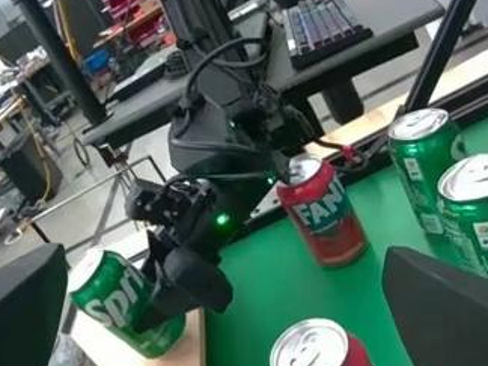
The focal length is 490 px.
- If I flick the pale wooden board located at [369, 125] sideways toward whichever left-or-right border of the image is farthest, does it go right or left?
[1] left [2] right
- [1]
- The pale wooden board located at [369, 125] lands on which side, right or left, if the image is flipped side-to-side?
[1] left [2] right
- [1]
